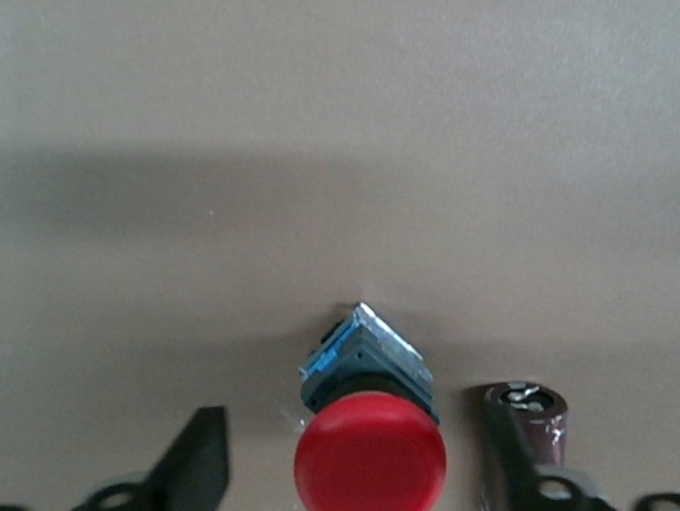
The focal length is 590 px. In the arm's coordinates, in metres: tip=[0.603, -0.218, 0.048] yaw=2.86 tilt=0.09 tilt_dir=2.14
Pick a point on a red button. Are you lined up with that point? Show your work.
Red button: at (369, 468)
Spot straight below the gripper: (355, 431)
Error right in the image ~ 0.004 m
Error up in the image ~ 0.002 m
Image right, in the arm's axes = (cos(yaw), sin(yaw)) = (cos(2.86), sin(2.86)) = (-0.961, 0.278)
Image up, in the arm's axes = (-sin(yaw), cos(yaw)) = (-0.278, -0.961)
Move = error right * image right + error up * image up = 0.004 * (-0.961, 0.278) + 0.002 * (-0.278, -0.961) = (-0.004, -0.001) m
Goal = tip + move = (0.603, -0.218) + (-0.004, -0.001) = (0.599, -0.219) m
Length of the move = sqrt((-0.004)**2 + (-0.001)**2) = 0.004 m
Lined up (within 0.02 m)? 0.004 < 0.02, so yes
